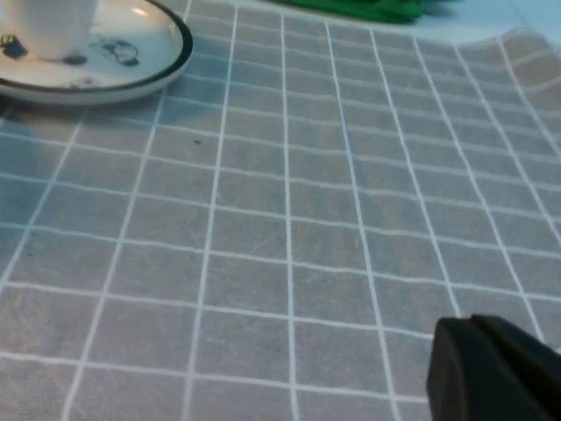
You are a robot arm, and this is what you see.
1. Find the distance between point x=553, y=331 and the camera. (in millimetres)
317
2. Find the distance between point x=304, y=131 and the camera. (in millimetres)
422
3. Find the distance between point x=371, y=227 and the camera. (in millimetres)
353
